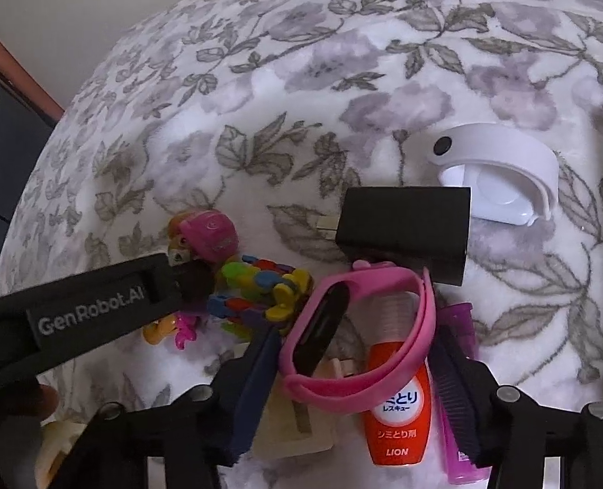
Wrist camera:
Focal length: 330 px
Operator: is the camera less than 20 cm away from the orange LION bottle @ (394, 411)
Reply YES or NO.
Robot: YES.
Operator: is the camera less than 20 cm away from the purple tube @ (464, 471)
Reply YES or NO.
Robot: YES.
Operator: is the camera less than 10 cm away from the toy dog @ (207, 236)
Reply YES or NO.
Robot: NO.
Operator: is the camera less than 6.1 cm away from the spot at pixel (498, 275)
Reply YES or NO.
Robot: NO.
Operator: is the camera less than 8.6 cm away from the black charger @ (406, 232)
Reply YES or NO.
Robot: NO.
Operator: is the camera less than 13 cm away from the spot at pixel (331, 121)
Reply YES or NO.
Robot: NO.
